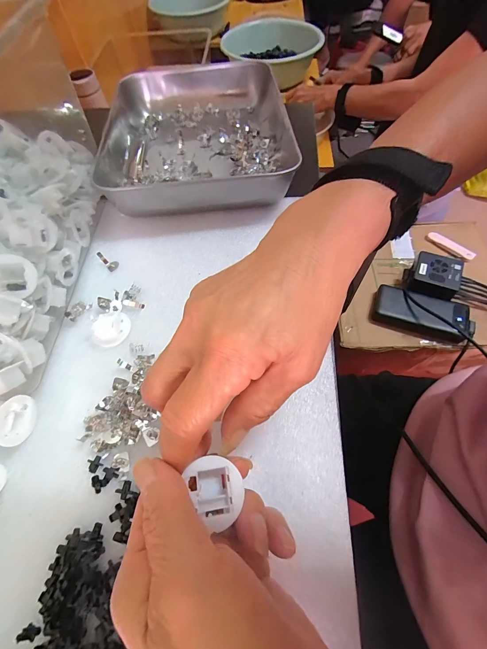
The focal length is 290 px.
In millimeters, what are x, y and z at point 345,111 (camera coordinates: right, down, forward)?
(259, -542, 736)

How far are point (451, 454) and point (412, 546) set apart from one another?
8.7 centimetres

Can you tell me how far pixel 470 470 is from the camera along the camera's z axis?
24.7cm

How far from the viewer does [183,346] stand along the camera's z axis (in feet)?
0.444

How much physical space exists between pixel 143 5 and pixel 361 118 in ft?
3.373

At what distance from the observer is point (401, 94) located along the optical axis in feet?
2.020

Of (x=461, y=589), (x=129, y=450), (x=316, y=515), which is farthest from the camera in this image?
(x=461, y=589)

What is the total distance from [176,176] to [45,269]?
18.0cm

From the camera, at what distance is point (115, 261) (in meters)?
0.279

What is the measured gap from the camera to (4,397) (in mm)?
205

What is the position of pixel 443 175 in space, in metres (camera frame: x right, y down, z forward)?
(0.104, -0.077, 0.150)

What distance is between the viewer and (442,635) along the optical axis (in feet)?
0.740

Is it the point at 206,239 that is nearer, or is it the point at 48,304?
the point at 48,304

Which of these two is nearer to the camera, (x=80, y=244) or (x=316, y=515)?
(x=316, y=515)

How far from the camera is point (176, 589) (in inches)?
3.72

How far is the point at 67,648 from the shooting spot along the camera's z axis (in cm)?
15.0

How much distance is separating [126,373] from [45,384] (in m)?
0.064

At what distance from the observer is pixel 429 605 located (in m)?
0.233

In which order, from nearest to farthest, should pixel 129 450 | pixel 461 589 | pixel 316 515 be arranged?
pixel 316 515, pixel 129 450, pixel 461 589

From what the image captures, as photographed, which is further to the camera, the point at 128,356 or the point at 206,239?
the point at 206,239

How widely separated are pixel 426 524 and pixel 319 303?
9.52 inches

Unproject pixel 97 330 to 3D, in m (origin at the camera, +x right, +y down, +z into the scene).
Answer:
(-0.119, 0.005, 0.235)
